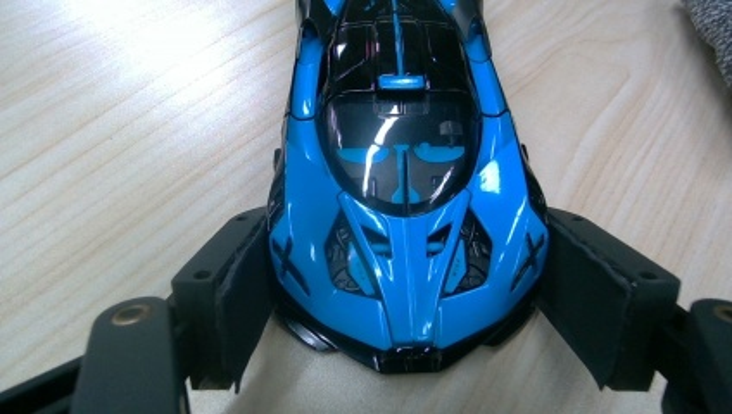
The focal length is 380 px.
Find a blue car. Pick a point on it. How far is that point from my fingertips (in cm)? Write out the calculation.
Where the fingertips would meet: at (400, 228), depth ≈ 11.2 cm
Blue car: at (408, 207), depth ≈ 8.0 cm
Ahead = object depth - fingertip depth = 8.0 - 11.2 = -3.2 cm
Right of the fingertips ≈ -0.1 cm
Down from the fingertips ≈ -0.6 cm
Total distance = √(ahead² + right² + down²) = √((-3.2)² + (-0.1)² + (-0.6)²) = 3.3 cm
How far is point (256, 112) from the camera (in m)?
0.14
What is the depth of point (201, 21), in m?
0.17
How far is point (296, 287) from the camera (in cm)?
7.7
